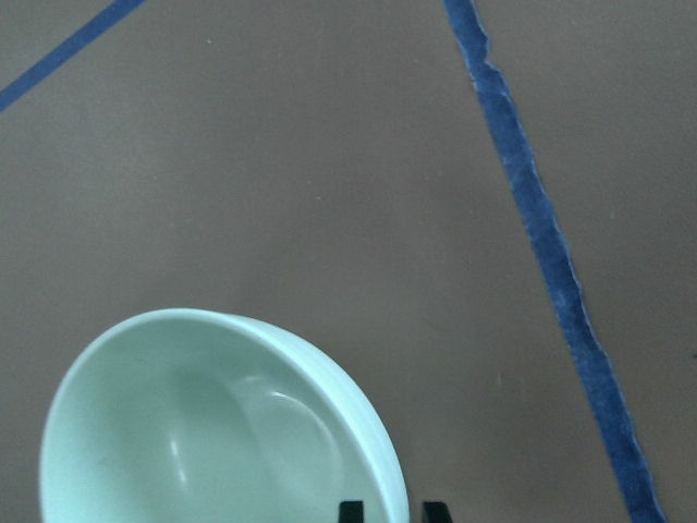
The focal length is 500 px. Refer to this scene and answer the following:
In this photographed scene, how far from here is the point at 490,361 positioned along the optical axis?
0.17 metres

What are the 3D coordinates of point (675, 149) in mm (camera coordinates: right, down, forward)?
(95, -32, 146)

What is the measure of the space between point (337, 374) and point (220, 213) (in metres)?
0.08

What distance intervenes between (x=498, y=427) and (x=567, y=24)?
0.13m

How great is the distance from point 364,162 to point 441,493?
0.398 ft

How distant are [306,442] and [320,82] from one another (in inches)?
5.35

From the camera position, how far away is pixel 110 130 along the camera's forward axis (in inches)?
9.39

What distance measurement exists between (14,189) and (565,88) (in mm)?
270

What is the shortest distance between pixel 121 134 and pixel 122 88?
0.02 meters

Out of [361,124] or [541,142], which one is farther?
[361,124]

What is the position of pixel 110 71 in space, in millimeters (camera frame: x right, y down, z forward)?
(-113, -89, 238)

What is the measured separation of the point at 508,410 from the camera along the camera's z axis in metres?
0.17

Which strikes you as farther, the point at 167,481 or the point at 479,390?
the point at 167,481

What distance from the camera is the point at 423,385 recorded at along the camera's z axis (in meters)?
0.18

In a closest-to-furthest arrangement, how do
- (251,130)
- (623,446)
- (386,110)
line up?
1. (623,446)
2. (386,110)
3. (251,130)

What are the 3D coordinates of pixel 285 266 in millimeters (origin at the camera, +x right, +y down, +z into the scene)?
(-26, 3, 201)

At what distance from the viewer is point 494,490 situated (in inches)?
6.68

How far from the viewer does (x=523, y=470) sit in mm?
166

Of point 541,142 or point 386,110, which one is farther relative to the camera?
point 386,110

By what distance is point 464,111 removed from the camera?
171 mm

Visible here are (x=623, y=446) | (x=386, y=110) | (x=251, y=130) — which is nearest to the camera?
(x=623, y=446)

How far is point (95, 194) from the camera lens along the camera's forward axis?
243 millimetres

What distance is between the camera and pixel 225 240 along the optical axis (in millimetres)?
212
